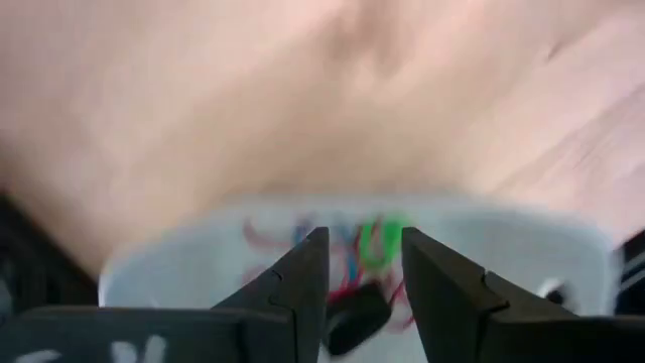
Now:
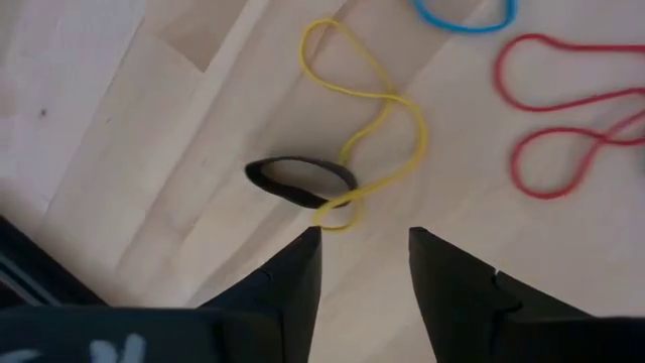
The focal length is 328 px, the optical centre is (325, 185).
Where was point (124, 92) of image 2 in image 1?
out of view
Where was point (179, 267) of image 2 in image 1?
out of view
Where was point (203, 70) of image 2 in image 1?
out of view
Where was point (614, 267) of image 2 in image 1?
out of view
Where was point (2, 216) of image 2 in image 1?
out of view
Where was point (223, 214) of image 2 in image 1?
out of view
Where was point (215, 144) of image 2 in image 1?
out of view
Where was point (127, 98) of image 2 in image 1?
out of view
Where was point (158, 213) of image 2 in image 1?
out of view
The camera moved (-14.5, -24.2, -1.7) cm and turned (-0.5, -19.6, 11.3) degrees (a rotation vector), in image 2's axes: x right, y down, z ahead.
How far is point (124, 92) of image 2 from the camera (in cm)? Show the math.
Match in image 1: out of view, so can't triangulate
Depth ≈ 19.3 cm
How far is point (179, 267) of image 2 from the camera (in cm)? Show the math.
Match in image 1: out of view, so can't triangulate
Depth ≈ 21.6 cm
